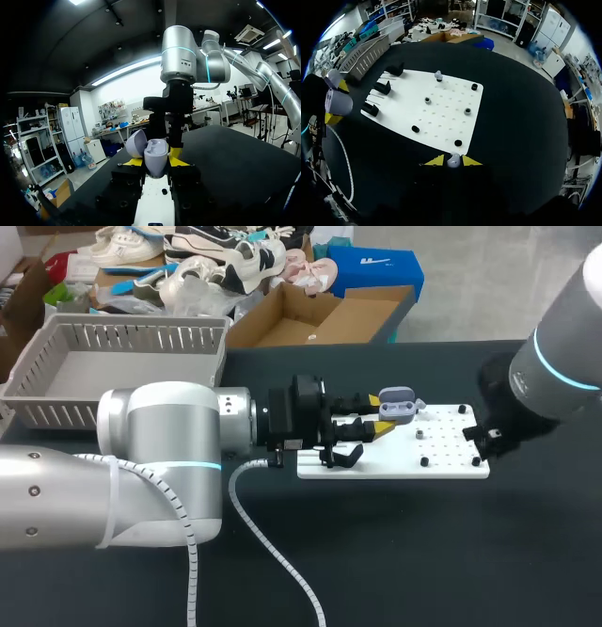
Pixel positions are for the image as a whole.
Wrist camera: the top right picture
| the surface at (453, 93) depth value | 20.1 cm |
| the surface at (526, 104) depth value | 20.4 cm |
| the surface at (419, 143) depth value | 17.4 cm |
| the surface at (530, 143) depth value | 17.1 cm |
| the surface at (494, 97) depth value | 20.7 cm |
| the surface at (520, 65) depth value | 26.3 cm |
